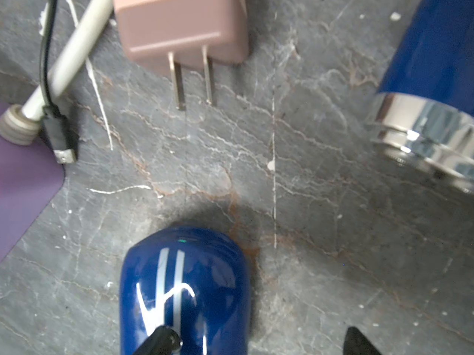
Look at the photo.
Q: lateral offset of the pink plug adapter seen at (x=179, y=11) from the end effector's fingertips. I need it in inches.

About 1.0 inches left.

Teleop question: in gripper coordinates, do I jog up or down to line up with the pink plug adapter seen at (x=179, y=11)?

In the gripper frame, pointing straight at the pink plug adapter seen at (x=179, y=11) requires the gripper to move up.

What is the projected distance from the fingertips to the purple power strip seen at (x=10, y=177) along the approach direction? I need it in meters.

About 0.031 meters.

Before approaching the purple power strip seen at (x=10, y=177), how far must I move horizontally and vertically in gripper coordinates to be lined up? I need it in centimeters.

Move the gripper 10.2 centimeters left and 4.8 centimeters up.

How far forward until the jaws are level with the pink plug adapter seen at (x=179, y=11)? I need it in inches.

I'd say 1.2 inches.

